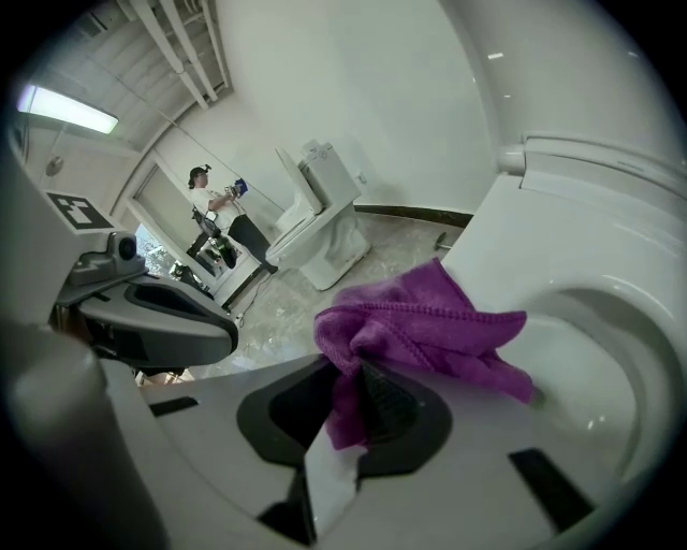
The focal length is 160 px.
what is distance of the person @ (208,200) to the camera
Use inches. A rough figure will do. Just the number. 54
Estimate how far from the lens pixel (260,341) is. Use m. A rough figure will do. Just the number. 1.20
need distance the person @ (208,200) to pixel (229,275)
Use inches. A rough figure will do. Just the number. 59
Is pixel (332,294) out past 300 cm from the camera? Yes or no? No
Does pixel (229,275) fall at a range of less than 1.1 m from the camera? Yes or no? No
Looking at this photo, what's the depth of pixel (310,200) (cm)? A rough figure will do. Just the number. 80
